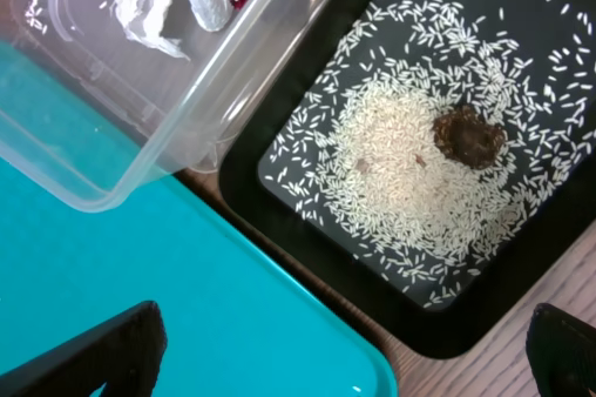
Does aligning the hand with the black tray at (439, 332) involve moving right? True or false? True
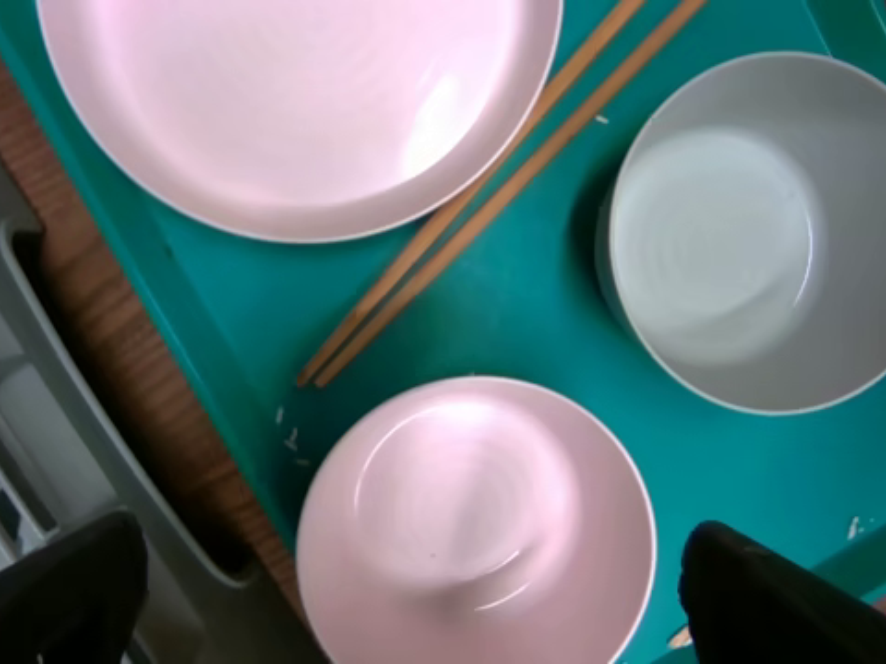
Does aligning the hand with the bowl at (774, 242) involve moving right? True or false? True
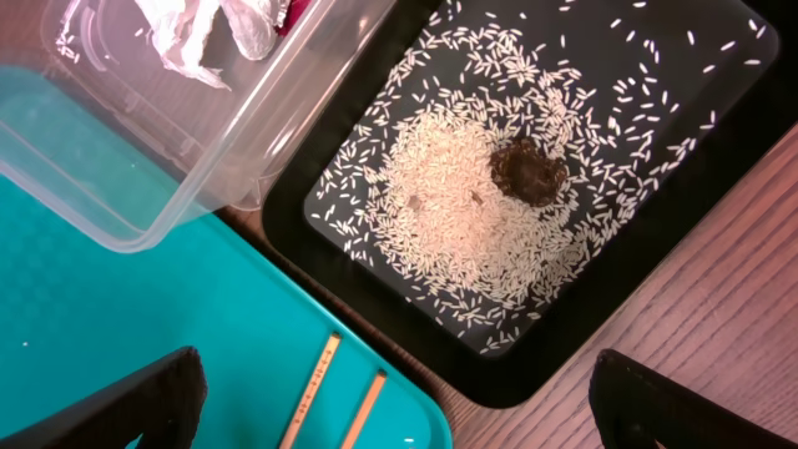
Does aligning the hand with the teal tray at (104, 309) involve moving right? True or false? False
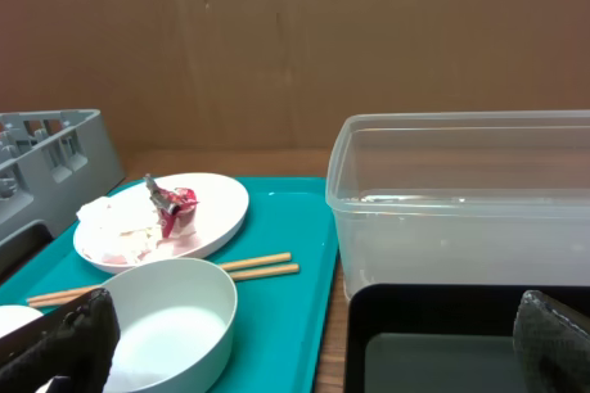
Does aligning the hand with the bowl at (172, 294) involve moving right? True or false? False
